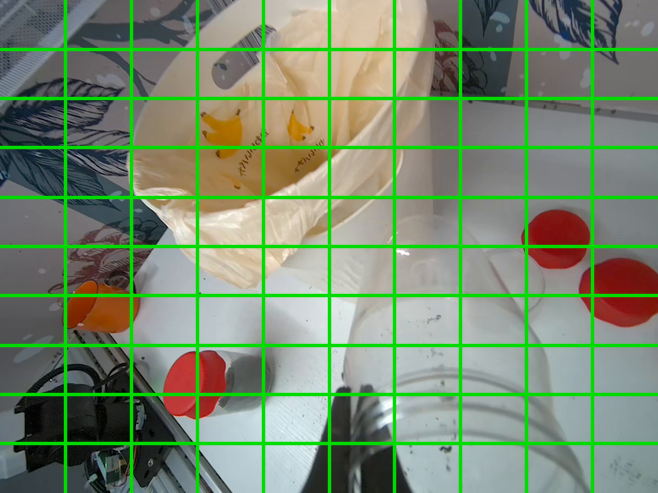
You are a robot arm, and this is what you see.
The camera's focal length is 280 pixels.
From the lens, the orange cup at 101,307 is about 57 cm away.
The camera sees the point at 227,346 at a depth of 50 cm.
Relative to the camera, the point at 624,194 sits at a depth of 33 cm.
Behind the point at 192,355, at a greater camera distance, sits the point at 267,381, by 7 cm.
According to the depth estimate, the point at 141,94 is 64 cm from the camera.
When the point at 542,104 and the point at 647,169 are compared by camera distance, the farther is the point at 542,104.
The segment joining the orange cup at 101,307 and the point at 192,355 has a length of 34 cm.
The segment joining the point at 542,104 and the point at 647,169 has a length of 18 cm.
